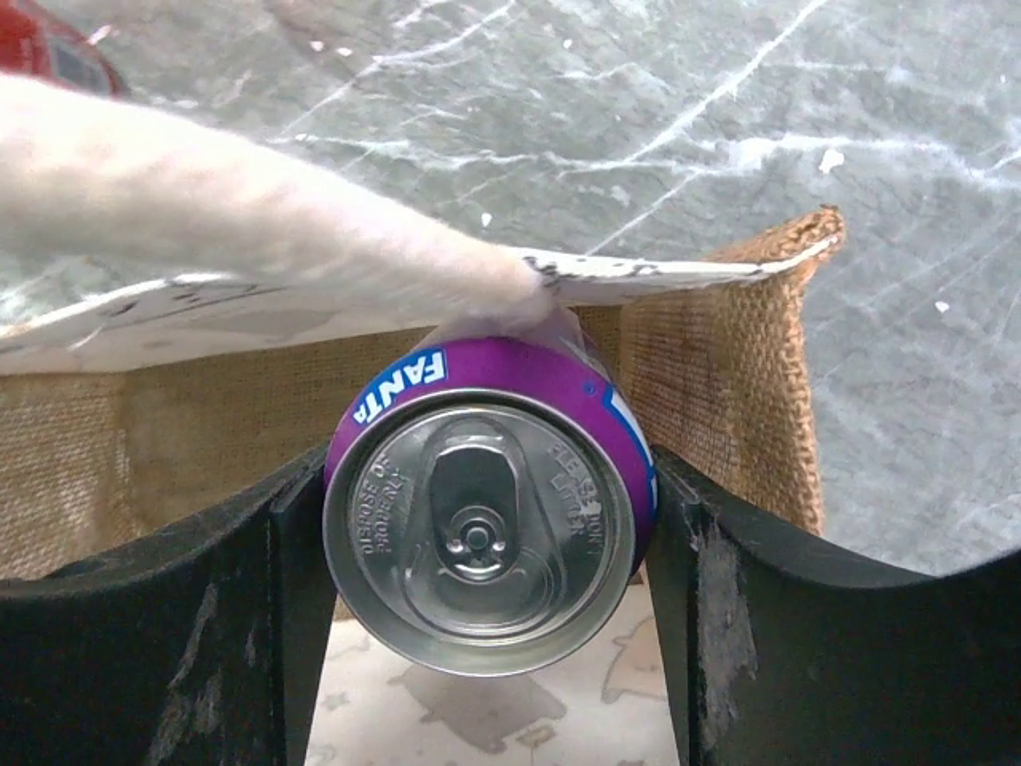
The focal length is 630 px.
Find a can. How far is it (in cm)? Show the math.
Position in the image: (490, 509)
Endpoints: (338, 586), (634, 416)
Apparent size = √((634 − 338)² + (586 − 416)²) = 341 px
Physical size ≈ 6.2 cm
Depth = focal length × physical size / apparent size = 630 × 6.2 / 341 = 11.5 cm
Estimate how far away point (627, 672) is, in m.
0.185
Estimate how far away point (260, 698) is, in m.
0.085
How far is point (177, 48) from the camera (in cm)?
24.1
